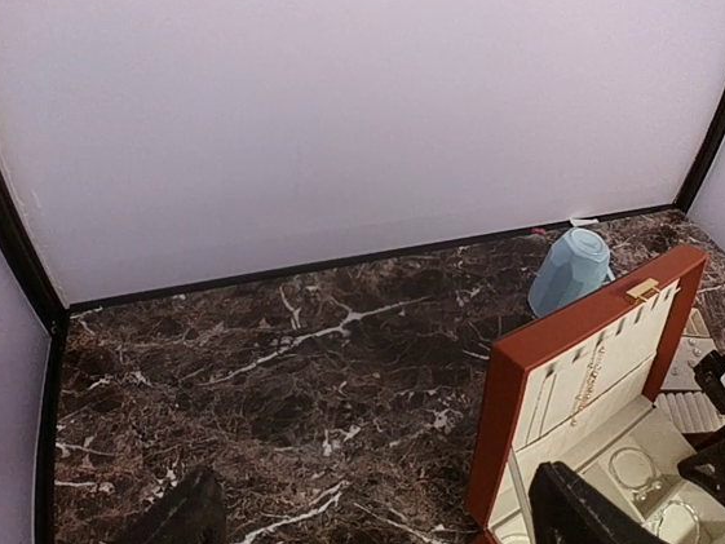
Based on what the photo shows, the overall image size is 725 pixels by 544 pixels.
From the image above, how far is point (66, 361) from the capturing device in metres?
0.431

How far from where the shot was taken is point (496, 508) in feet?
1.037

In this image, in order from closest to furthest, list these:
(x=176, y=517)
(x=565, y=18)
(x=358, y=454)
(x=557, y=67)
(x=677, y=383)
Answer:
(x=176, y=517), (x=358, y=454), (x=677, y=383), (x=565, y=18), (x=557, y=67)

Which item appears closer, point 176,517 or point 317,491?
point 176,517

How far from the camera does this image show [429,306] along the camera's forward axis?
0.536m

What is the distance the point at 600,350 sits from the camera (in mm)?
282

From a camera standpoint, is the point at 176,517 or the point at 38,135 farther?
the point at 38,135

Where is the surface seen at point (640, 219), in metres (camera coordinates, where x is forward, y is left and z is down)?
(0.724, -0.526, -0.097)

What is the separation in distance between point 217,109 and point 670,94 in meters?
0.719

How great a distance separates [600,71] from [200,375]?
653mm

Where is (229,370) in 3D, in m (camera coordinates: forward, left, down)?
(0.451, 0.141, 0.105)

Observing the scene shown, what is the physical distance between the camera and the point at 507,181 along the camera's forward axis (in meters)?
0.619

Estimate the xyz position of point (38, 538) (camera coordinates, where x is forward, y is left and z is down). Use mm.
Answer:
(302, 320, 265)

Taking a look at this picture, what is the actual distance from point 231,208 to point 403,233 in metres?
0.243

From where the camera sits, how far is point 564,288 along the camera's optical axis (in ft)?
1.571

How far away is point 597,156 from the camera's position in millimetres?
644

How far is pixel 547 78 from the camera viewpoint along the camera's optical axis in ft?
1.689

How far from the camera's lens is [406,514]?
1.150ft

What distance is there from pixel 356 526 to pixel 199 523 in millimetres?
310

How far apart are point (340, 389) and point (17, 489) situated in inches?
14.44

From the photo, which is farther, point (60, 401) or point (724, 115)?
point (724, 115)

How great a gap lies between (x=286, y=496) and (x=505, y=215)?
51.2 cm

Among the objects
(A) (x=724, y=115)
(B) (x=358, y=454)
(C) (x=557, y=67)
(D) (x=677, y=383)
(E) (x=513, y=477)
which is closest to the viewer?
(E) (x=513, y=477)
